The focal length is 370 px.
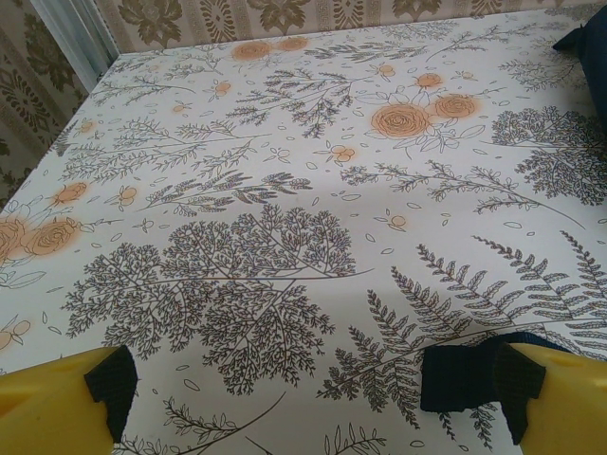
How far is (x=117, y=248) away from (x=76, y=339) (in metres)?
0.06

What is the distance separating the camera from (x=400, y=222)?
20.4 centimetres

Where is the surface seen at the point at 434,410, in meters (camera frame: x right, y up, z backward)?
(0.050, -0.071, -0.142)

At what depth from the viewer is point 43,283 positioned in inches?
8.15

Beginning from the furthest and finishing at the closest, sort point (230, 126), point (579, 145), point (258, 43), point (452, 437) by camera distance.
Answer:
point (258, 43) > point (230, 126) > point (579, 145) > point (452, 437)

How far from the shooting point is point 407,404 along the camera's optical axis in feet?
0.48

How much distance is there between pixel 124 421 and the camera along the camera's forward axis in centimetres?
9.0

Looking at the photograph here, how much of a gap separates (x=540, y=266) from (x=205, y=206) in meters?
0.19

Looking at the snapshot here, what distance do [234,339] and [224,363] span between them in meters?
0.01

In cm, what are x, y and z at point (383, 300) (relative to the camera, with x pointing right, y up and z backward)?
(3.6, -3.4, -17.6)

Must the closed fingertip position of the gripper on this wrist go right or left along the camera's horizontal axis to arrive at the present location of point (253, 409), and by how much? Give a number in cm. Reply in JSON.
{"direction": "left", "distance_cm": 2.4}

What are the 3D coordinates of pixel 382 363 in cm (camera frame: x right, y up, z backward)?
(3.2, -5.8, -15.7)

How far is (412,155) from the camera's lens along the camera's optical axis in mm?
236

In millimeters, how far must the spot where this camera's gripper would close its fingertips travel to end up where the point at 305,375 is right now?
70

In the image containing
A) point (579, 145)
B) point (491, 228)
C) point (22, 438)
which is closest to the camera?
point (22, 438)

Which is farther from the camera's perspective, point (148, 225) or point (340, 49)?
point (340, 49)

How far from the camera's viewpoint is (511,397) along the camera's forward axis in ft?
0.28

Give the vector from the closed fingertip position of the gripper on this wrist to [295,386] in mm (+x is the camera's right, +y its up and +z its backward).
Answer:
(-7, -32, -62)

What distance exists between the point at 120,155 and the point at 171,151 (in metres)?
0.04

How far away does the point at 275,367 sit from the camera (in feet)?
0.53

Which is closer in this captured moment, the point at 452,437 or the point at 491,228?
the point at 452,437

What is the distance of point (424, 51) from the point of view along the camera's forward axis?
1.041ft

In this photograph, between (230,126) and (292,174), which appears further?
(230,126)

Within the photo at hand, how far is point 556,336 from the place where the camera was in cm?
15.5

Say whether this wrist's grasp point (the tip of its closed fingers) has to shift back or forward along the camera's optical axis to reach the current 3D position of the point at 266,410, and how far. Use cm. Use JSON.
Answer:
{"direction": "forward", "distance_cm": 5.7}

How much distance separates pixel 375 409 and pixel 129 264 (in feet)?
0.49

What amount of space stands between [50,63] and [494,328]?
1.506 feet
